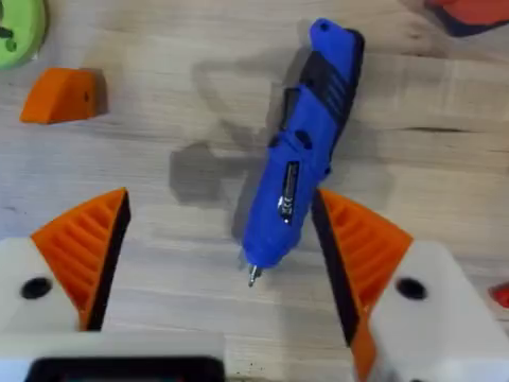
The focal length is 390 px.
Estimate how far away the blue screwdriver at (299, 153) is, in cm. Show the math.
True size ≈ 21.4 cm
Opposite edges: (259, 276), (341, 28)
Size in the image = √((341 − 259)² + (276 − 28)²) = 261 px
Depth = focal length × true size / size in the image = 390 × 21.4 / 261 = 32.0 cm
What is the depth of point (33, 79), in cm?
33.8
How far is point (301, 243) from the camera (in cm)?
36.1
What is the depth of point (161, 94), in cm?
33.6
